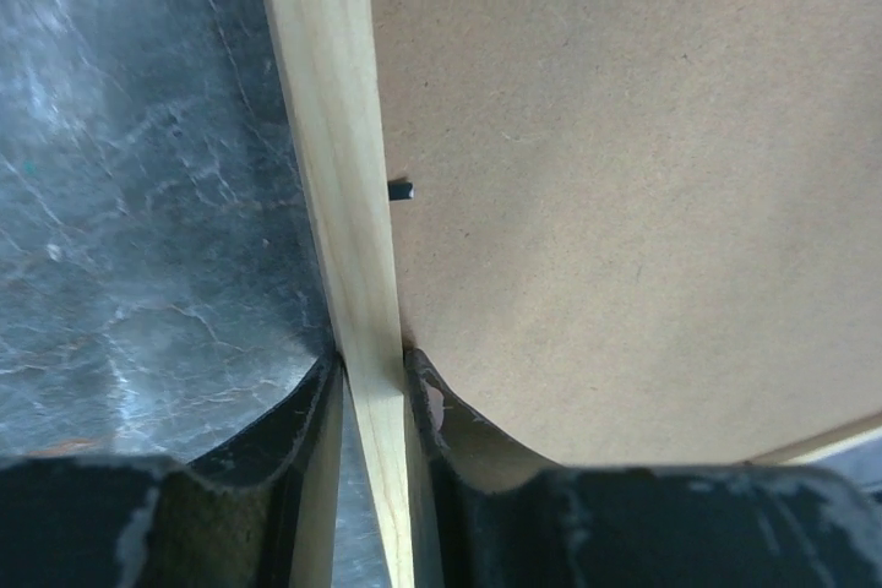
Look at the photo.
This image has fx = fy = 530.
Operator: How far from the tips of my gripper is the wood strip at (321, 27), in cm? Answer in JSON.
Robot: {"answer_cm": 8.7}
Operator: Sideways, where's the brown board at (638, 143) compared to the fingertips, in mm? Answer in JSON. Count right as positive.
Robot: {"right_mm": 68}
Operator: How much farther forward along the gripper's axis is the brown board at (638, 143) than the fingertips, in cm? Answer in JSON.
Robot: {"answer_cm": 3.4}
